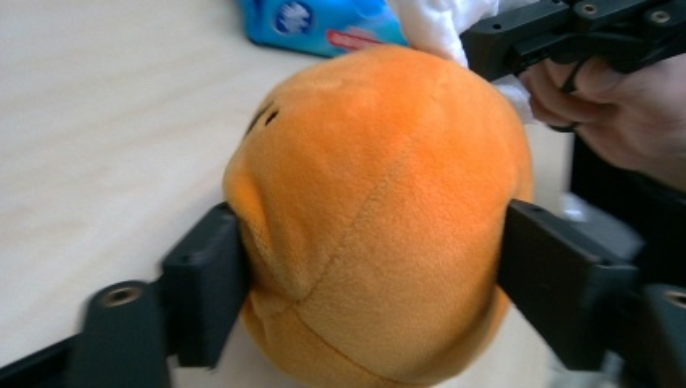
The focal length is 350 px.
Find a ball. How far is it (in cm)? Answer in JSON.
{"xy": [381, 210], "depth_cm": 7.4}
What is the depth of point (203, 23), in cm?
30.1
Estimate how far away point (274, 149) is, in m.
0.083
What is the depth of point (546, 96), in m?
0.193
